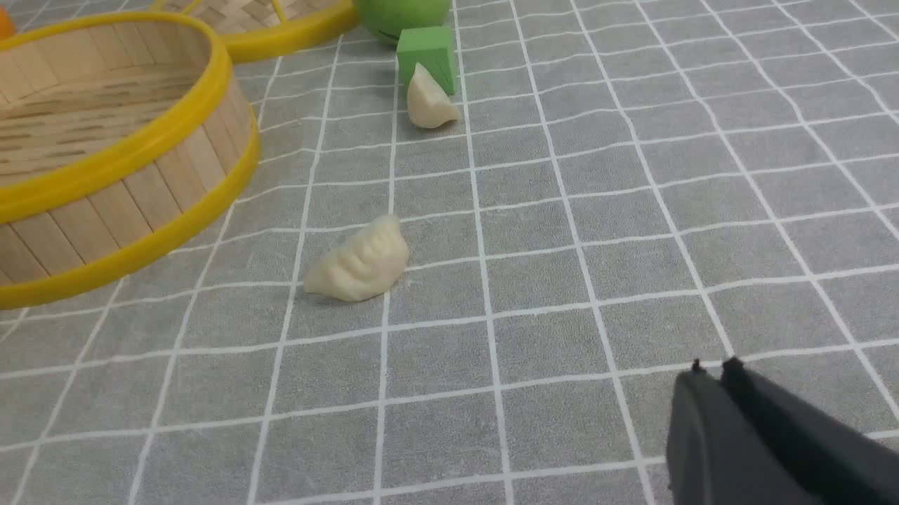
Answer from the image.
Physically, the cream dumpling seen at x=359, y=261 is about 4.8 cm in length.
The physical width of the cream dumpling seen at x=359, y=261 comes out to 3.0 cm.
